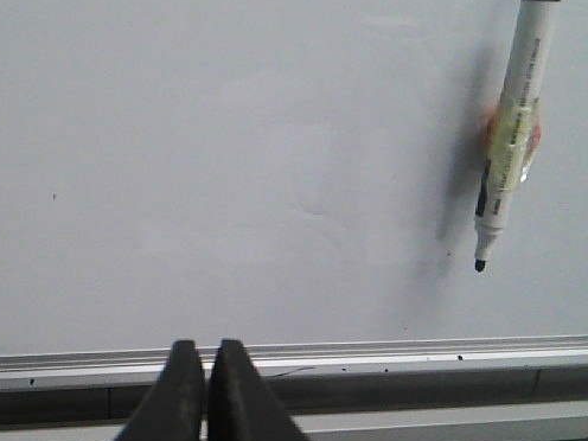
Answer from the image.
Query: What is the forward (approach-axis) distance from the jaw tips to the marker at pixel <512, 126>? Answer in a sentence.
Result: Moving straight along its axis, the tool tip reaches the level of the marker at pixel <512, 126> after 16.2 cm.
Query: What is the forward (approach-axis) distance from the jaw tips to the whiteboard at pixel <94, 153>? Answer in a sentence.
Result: Moving straight along its axis, the tool tip reaches the level of the whiteboard at pixel <94, 153> after 16.0 cm.
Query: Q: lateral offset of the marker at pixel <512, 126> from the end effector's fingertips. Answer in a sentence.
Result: The lateral offset of the marker at pixel <512, 126> from the gripper fingertips is 13.8 cm right.
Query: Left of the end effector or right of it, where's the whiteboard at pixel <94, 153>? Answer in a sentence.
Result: Relative to my fingers, the whiteboard at pixel <94, 153> is on my left.
